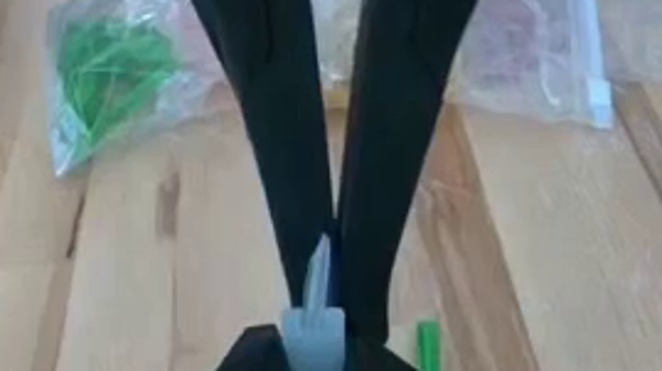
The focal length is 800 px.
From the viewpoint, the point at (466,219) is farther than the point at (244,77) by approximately 23.9 cm.
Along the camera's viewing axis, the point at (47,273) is 32.9 cm out.
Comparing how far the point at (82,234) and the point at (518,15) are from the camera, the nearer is the point at (82,234).
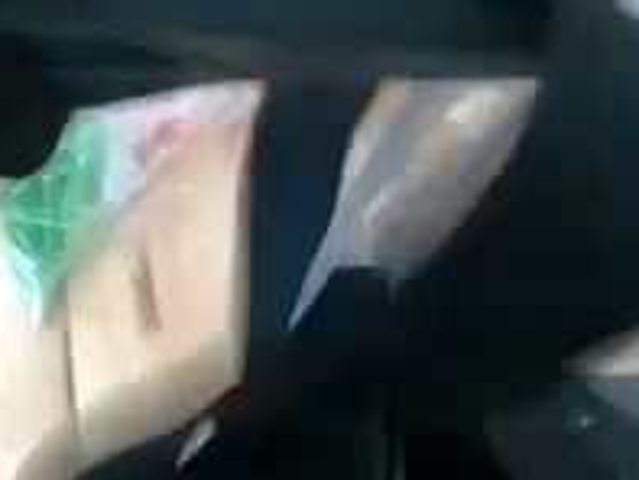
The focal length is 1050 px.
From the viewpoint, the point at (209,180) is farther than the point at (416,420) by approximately 34.6 cm.
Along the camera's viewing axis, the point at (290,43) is 9.1 cm out.
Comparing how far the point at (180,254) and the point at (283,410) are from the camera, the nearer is the point at (283,410).
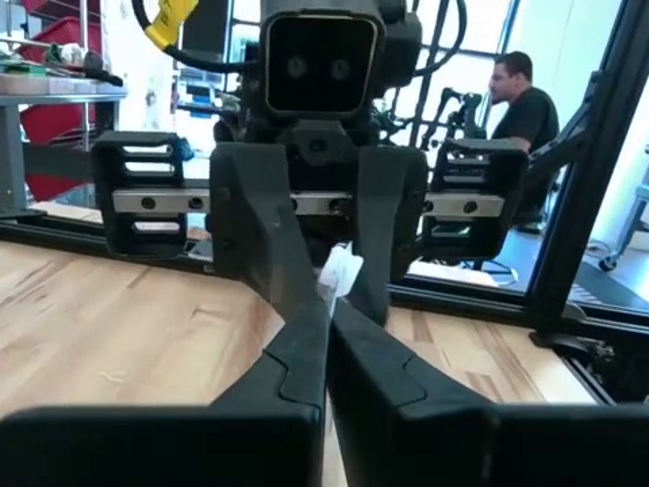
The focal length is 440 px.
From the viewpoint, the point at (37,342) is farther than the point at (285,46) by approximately 19.0 cm.
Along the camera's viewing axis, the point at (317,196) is 18.6 cm out.
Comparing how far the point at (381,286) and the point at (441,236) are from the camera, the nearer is the point at (381,286).
